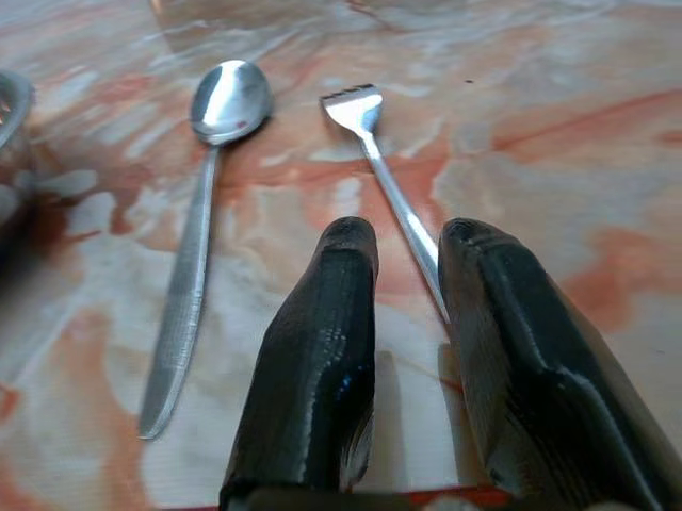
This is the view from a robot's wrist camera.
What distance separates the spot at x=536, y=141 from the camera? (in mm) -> The spot at x=536, y=141 sits about 157mm away.
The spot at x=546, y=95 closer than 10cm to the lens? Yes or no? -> No.
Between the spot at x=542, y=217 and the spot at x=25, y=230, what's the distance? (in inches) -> That's roughly 8.0in.
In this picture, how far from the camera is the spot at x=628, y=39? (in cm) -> The depth is 19.9cm.
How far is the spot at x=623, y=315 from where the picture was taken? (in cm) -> It's roughly 10.4cm from the lens.
